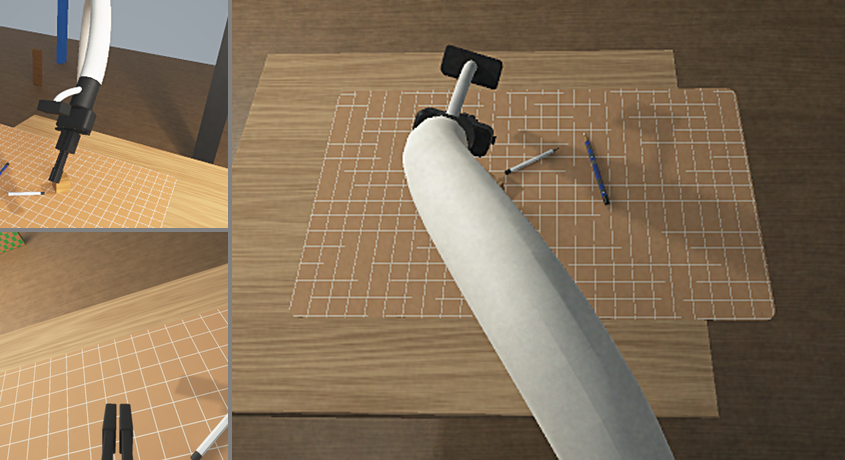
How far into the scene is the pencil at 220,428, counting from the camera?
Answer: 0.180m.
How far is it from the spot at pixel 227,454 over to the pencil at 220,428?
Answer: 0.023m.
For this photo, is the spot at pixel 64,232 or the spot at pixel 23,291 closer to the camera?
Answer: The spot at pixel 23,291.
